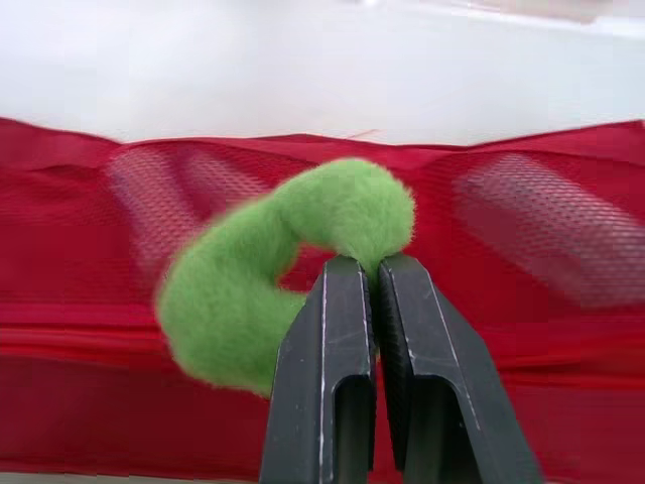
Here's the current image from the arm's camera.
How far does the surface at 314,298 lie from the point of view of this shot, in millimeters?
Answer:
Roughly 73 mm
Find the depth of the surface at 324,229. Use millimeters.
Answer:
Roughly 99 mm
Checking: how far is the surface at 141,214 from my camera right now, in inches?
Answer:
Roughly 6.8 in
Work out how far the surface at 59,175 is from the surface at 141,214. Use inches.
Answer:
Roughly 2.6 in
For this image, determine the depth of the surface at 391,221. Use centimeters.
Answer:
Roughly 9.4 cm
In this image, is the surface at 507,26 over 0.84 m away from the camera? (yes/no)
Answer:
No
